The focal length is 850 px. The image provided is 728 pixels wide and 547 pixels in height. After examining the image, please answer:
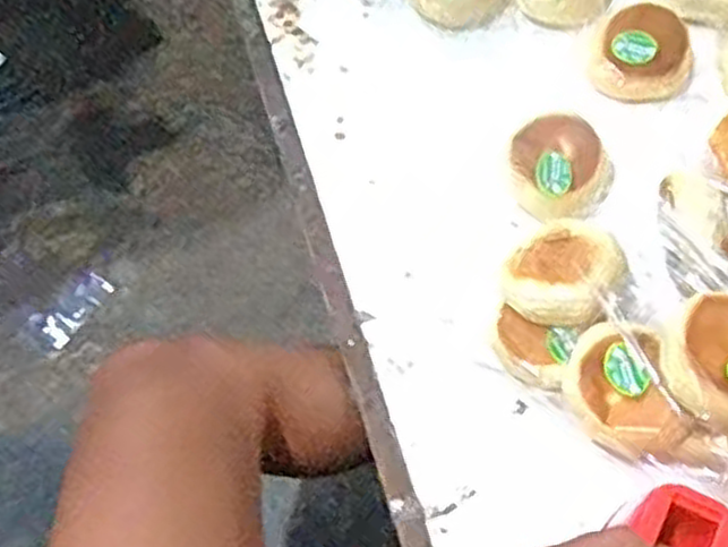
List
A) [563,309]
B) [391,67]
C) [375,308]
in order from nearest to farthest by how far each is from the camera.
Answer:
[563,309] < [375,308] < [391,67]

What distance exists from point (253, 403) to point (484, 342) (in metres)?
0.19

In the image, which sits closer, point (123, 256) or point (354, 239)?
point (354, 239)

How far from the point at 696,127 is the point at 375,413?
1.251 ft

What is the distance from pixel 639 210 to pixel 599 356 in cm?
18.0

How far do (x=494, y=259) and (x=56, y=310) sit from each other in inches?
23.31

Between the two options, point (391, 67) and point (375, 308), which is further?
point (391, 67)

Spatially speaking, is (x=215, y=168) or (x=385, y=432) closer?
(x=385, y=432)

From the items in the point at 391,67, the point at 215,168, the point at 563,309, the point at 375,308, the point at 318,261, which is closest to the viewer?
the point at 563,309

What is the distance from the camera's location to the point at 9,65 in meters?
1.20

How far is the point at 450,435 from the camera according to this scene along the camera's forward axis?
64.5 cm

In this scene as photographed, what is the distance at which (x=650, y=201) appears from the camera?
709 mm

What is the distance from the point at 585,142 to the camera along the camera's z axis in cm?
68.6

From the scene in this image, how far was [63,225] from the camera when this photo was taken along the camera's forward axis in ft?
3.64

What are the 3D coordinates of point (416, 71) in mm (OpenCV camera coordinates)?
(49, -188, 793)

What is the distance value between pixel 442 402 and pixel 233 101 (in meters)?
0.64

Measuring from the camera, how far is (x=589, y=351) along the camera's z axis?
593mm

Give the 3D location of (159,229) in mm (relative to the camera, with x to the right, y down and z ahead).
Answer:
(-256, -55, 1096)

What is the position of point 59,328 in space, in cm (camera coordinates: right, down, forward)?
(-35.8, 6.6, 103.4)

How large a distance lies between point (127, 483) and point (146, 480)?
0.01 meters

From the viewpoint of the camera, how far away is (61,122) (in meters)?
1.18

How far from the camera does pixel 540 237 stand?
0.67m

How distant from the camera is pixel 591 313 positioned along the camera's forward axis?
2.020ft
